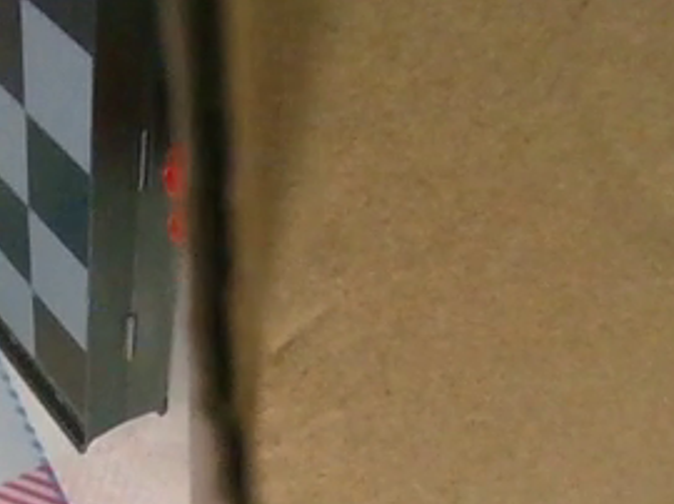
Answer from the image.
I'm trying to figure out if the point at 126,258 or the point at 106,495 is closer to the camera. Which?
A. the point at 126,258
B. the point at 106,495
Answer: A
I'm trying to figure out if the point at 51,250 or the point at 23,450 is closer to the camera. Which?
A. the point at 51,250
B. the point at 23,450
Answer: A
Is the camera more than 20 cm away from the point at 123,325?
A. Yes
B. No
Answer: A
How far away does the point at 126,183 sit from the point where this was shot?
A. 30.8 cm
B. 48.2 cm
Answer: A
